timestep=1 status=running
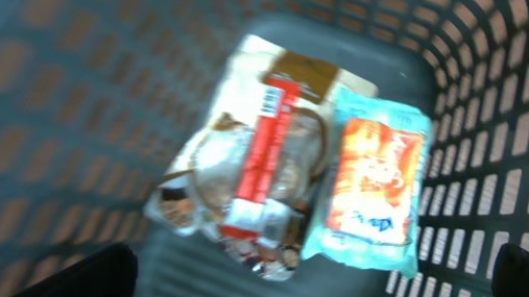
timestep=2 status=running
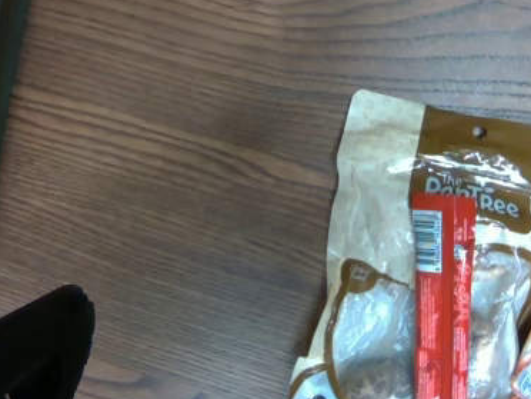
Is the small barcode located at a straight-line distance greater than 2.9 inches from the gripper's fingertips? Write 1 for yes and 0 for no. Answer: 1
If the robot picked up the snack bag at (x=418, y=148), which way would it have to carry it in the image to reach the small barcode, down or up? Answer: down
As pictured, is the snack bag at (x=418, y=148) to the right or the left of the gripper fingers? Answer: right
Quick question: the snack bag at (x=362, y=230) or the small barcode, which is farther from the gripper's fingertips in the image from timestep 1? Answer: small barcode
